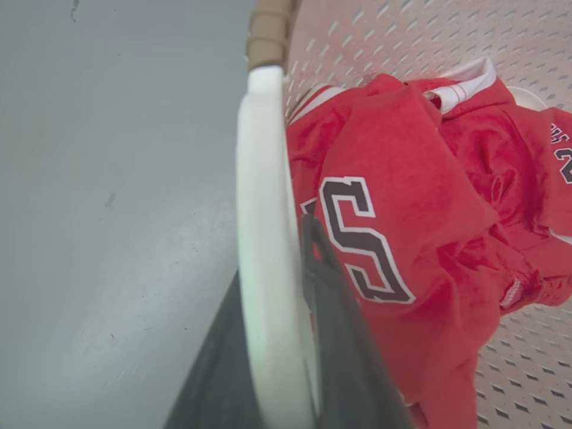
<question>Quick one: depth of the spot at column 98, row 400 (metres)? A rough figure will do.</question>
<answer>About 0.38 metres.</answer>
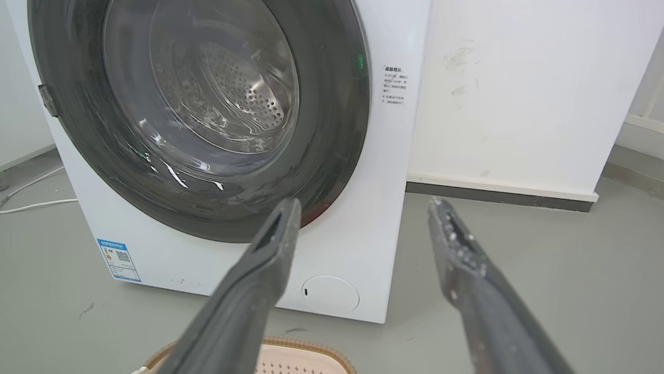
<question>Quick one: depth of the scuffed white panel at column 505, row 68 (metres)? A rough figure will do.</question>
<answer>About 0.89 metres.</answer>
